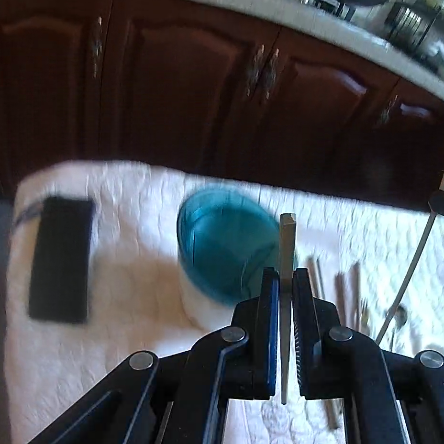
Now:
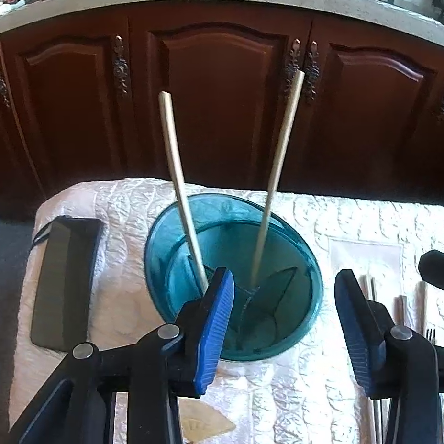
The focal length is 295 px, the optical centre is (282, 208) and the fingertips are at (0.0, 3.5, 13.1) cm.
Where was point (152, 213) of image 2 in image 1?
[144, 195]
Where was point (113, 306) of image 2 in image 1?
[110, 278]
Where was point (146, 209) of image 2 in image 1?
[137, 192]
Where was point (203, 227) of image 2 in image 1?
[206, 212]
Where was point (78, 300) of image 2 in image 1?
[75, 274]
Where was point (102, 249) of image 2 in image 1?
[95, 227]
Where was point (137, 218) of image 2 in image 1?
[130, 200]
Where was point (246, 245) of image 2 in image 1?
[235, 227]
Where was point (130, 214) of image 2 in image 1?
[123, 196]
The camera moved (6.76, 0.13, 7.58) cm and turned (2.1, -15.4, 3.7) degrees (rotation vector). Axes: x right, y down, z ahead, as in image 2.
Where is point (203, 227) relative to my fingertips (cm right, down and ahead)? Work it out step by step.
Match in image 1: (206, 212)
Lens distortion: small
With the camera's turn undone = (206, 212) rotated by (-2.1, 15.4, -3.7) degrees = (288, 225)
Parallax in x = 288 - 203 = 85 px
Pixels from centre = 288 - 282 = 6 px
Depth = (focal length * move right - pixels from centre * move ahead) / parallax = (295 * 6.76 - 6 * 7.58) / 85 = (1994.2 - 45.48) / 85 = 1948.72 / 85 = 22.9 cm
Right of the camera ~ -6.3 cm
Down from the camera ~ 1.5 cm
From the fingertips = (right, down, depth) - fingertips = (-6.3, 1.5, 22.9) - (0.0, 3.5, 13.1) = (-6.3, -2.0, 9.8) cm
If I closed now, would that point be between the fingertips? no
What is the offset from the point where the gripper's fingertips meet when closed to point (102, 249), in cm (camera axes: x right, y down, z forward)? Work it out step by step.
Match in image 1: (95, 227)
Lens distortion: large, but it mostly cancels out here
With the camera's turn undone = (95, 227) rotated by (-2.1, 15.4, -3.7) degrees = (193, 243)
Parallax in x = 193 - 102 = 91 px
Pixels from centre = 193 - 282 = -89 px
Depth = (focal length * move right - pixels from centre * move ahead) / parallax = (295 * 6.76 - (-89) * 7.58) / 91 = (1994.2 - (-674.62)) / 91 = 2668.82 / 91 = 29.3 cm
Right of the camera ~ -20.9 cm
Down from the camera ~ 4.8 cm
From the fingertips = (right, down, depth) - fingertips = (-20.9, 4.8, 29.3) - (0.0, 3.5, 13.1) = (-20.9, 1.3, 16.2) cm
If I closed now, would that point be between the fingertips? no
